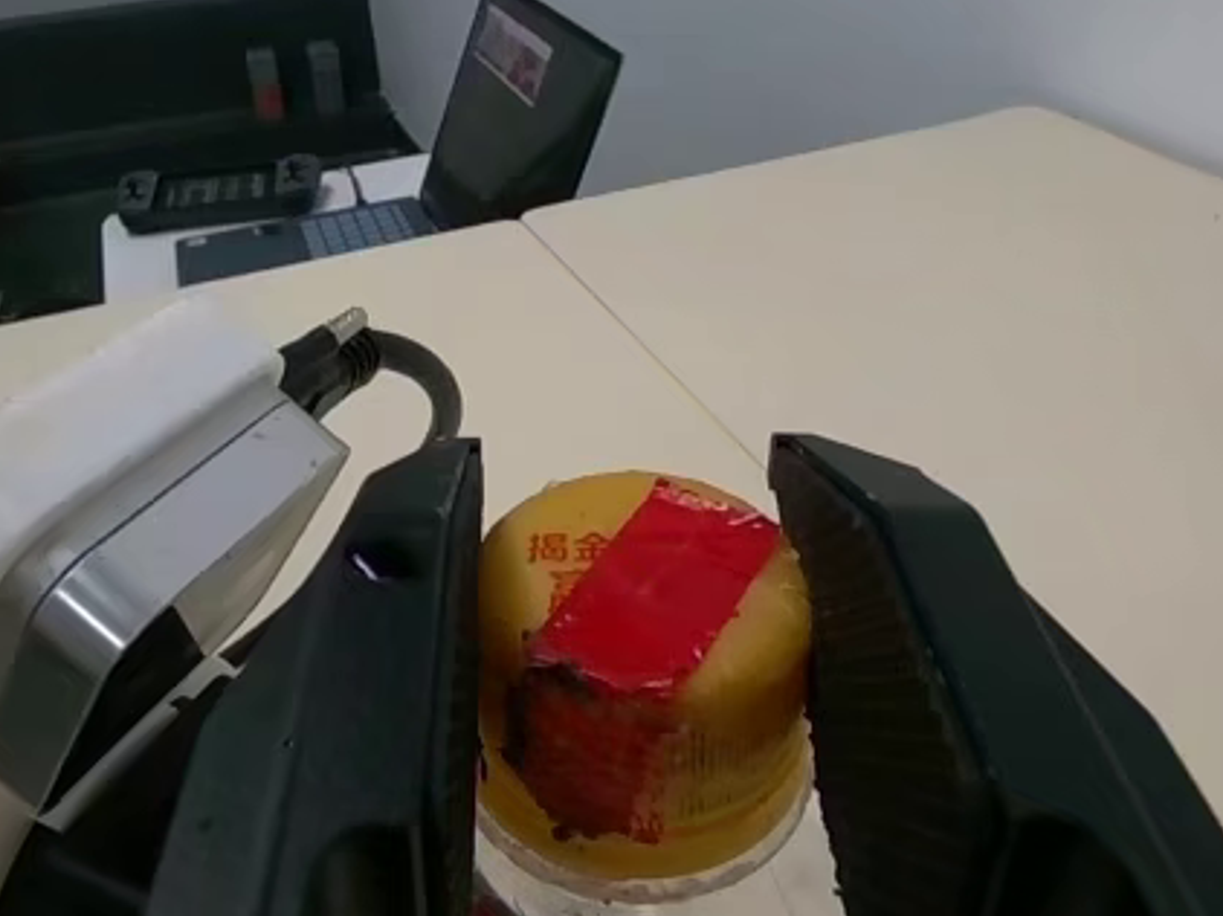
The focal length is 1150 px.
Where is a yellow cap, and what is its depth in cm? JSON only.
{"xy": [656, 775], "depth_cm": 8.2}
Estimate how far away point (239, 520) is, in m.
0.11
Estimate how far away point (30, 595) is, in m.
0.10
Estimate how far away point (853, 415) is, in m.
0.49
